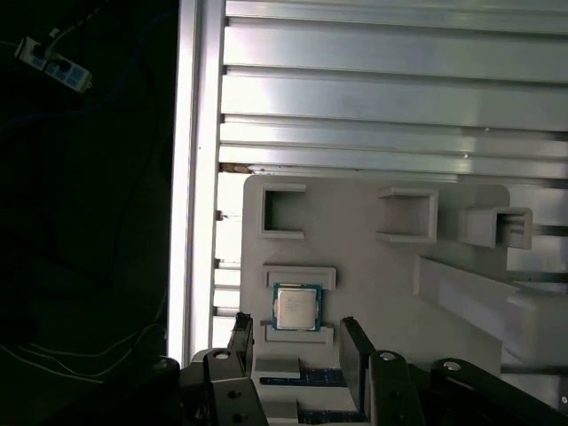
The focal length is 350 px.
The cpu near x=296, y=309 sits 273mm from the camera.
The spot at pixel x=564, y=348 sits 147mm from the camera.
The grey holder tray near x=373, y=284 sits 286mm from the camera.
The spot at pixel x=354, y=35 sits 287mm from the camera.
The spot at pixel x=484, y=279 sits 192mm from the camera.
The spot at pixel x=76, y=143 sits 1122mm from the camera.
